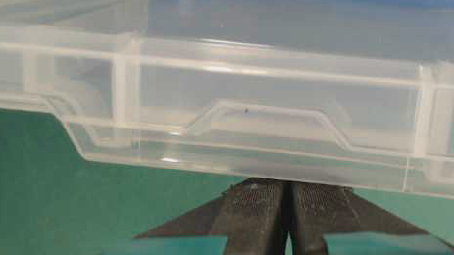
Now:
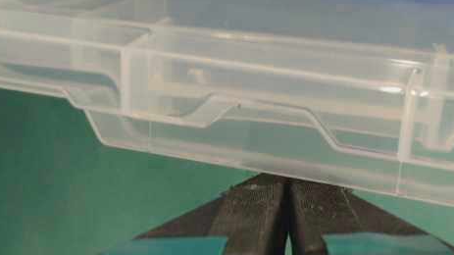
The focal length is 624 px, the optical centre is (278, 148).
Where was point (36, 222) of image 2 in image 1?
[14, 244]
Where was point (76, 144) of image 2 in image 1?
[56, 161]
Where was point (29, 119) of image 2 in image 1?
[6, 135]
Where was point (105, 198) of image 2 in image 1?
[87, 218]
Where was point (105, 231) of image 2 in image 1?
[87, 254]
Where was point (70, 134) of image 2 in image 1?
[49, 151]
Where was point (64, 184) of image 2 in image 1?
[43, 204]
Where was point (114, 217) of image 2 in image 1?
[96, 238]
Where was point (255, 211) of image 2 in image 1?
on the gripper
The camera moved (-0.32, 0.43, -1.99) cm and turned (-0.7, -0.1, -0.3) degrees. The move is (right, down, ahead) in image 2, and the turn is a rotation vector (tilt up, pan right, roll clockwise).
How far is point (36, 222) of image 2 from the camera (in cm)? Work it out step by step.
Same point in image 1: (14, 244)
Lens distortion: small
Without the rotation = (14, 244) rotated by (0.7, 0.1, 0.3) degrees = (15, 235)
Disparity in x = 15 − 36 = -21 px
Pixels from centre = 15 − 278 = -263 px
Depth = (focal length × move right − pixels from centre × move ahead) ÷ disparity = (624 × (-0.32) − (-263) × (-1.99)) ÷ (-21) = (-199.68 − 523.37) ÷ (-21) = -723.05 ÷ (-21) = 34.4 cm
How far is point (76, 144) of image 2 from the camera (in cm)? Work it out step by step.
Same point in image 1: (56, 161)
Lens distortion: small
Without the rotation = (56, 161) rotated by (0.7, 0.1, 0.3) degrees = (57, 152)
Disparity in x = 57 − 76 = -19 px
Pixels from centre = 57 − 278 = -221 px
Depth = (focal length × move right − pixels from centre × move ahead) ÷ disparity = (624 × (-0.32) − (-221) × (-1.99)) ÷ (-19) = (-199.68 − 439.79) ÷ (-19) = -639.47 ÷ (-19) = 33.7 cm
